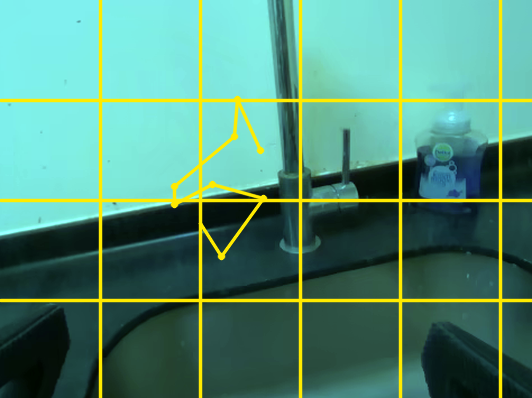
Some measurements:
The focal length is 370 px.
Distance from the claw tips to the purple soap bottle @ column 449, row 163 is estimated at 45.0 centimetres.
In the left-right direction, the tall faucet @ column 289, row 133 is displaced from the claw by 4.1 centimetres right.
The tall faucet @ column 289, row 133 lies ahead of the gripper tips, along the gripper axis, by 31.8 centimetres.
